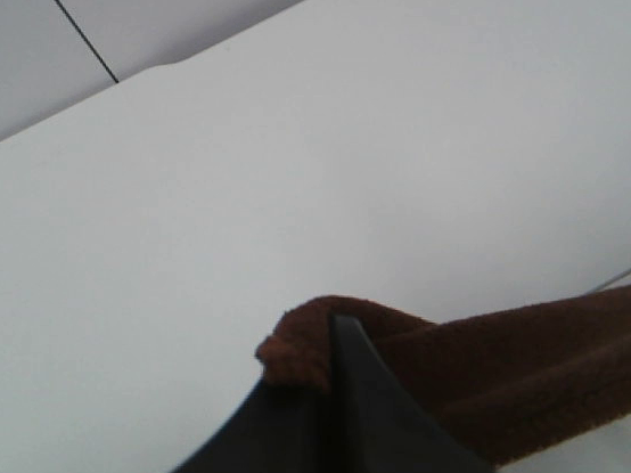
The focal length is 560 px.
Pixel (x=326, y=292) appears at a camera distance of 0.500 meters.
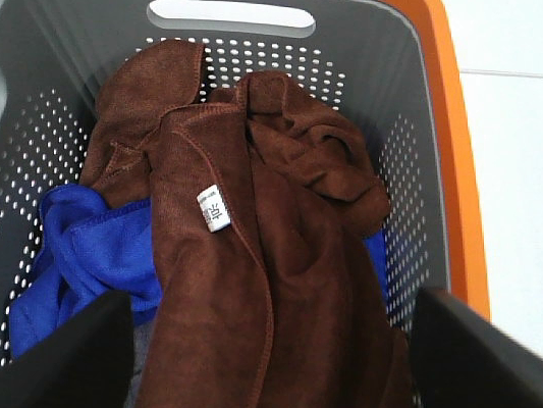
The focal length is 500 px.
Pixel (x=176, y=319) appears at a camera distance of 0.292 meters.
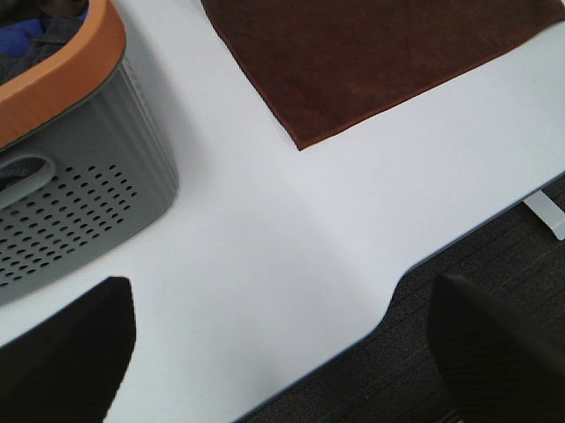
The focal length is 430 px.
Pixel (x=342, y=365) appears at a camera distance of 1.012 meters.
